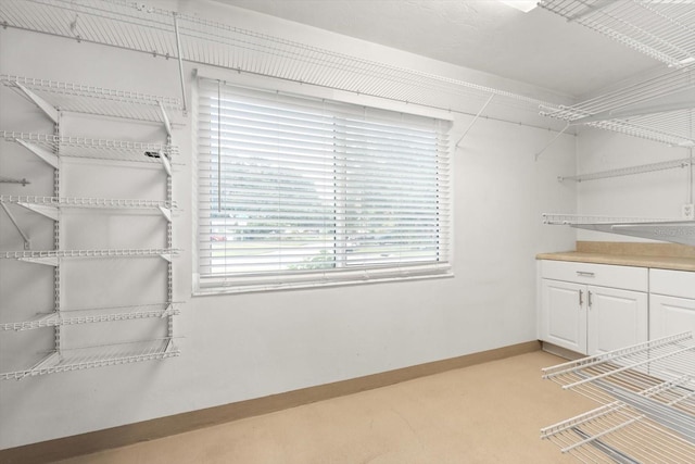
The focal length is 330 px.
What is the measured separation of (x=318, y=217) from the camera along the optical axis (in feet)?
6.99

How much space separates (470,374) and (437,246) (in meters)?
0.99

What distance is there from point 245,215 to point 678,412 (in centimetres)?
188

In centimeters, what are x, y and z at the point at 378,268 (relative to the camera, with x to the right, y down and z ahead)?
(22, 26, 232)

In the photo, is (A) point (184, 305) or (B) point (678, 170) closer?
(A) point (184, 305)

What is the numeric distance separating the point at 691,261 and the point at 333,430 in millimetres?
2613

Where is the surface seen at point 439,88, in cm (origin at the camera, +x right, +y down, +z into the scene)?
(67, -105, 240)

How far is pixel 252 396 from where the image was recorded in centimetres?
192

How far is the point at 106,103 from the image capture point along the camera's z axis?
5.34 ft

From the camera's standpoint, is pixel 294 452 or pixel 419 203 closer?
pixel 294 452

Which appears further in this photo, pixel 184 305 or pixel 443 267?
pixel 443 267

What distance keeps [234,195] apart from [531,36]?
2140 mm

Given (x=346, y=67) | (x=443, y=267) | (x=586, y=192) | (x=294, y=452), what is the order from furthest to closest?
1. (x=586, y=192)
2. (x=443, y=267)
3. (x=346, y=67)
4. (x=294, y=452)

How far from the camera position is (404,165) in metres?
2.39

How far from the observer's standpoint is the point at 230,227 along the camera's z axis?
191cm

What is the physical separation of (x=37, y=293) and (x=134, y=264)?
1.34 feet

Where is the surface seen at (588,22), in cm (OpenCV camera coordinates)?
(95, -83, 129)

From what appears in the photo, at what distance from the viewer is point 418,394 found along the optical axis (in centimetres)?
215

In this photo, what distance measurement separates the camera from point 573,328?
2598 mm

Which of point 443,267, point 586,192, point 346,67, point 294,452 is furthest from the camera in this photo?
point 586,192

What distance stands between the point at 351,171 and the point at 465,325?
1.51 metres

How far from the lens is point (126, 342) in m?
1.68

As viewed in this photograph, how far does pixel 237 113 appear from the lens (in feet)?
6.34
